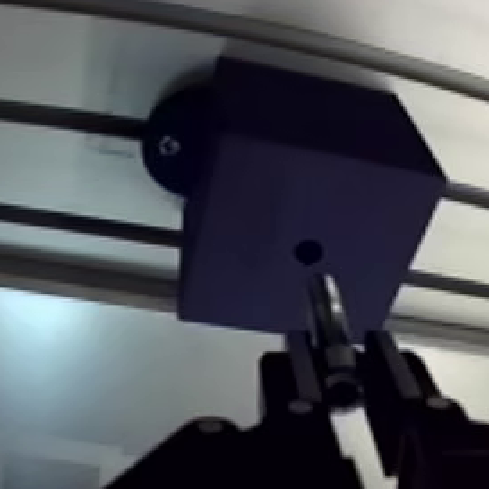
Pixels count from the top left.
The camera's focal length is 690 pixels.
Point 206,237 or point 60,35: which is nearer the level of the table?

point 60,35

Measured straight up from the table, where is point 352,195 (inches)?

2.8

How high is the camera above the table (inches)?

10.2

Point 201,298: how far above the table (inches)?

2.7

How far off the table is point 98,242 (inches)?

0.0

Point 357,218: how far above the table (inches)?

2.7

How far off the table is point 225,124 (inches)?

2.5

